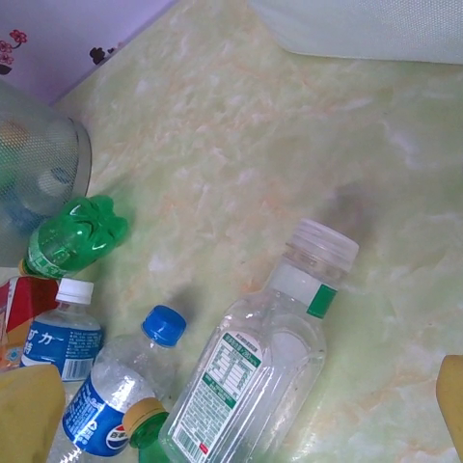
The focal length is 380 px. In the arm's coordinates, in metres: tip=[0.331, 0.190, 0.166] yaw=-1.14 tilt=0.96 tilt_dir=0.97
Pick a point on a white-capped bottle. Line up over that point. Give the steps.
White-capped bottle: pixel (257, 370)
Where the gripper would land: (410, 367)
Offset right in the image ≈ -0.063 m
Offset up in the image ≈ 0.002 m
Image right, in the arm's axes = (cos(yaw), sin(yaw)) = (cos(-1.14), sin(-1.14)) = (0.418, -0.909)
Image up, in the arm's axes = (-sin(yaw), cos(yaw)) = (0.909, 0.418)
Move = offset right × image right + offset up × image up = -0.063 × (0.418, -0.909) + 0.002 × (0.909, 0.418) = (-0.025, 0.058) m
New position = tip + move = (0.331, 0.190) + (-0.025, 0.058) = (0.306, 0.248) m
Distance to move = √((-0.025)² + 0.058²) = 0.063 m
Lined up to begin with (within 0.02 m)? 0.063 ≥ 0.02, so no
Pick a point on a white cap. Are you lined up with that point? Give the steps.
White cap: pixel (75, 291)
Where the gripper would land: (410, 367)
Offset right in the image ≈ -0.275 m
Offset up in the image ≈ 0.072 m
Image right, in the arm's axes = (cos(yaw), sin(yaw)) = (cos(-1.14), sin(-1.14)) = (0.418, -0.909)
Image up, in the arm's axes = (-sin(yaw), cos(yaw)) = (0.909, 0.418)
Move = offset right × image right + offset up × image up = -0.275 × (0.418, -0.909) + 0.072 × (0.909, 0.418) = (-0.050, 0.280) m
New position = tip + move = (0.331, 0.190) + (-0.050, 0.280) = (0.281, 0.470) m
Distance to move = √((-0.050)² + 0.280²) = 0.284 m
Lined up (within 0.02 m)? 0.284 ≥ 0.02, so no
